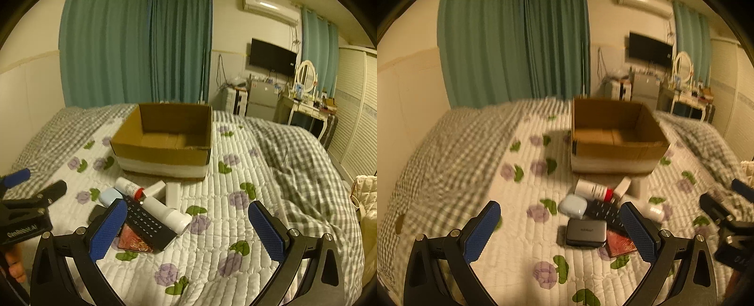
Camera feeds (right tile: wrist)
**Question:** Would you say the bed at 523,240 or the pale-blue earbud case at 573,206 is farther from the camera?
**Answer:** The pale-blue earbud case.

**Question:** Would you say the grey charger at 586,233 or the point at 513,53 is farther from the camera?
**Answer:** The point at 513,53.

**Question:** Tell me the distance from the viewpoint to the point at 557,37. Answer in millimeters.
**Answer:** 1558 millimeters.

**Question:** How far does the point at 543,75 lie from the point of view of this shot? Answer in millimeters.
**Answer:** 1959 millimeters.

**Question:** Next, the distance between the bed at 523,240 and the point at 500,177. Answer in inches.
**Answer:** 5 inches.

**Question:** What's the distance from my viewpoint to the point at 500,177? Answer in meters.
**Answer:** 0.26 meters.

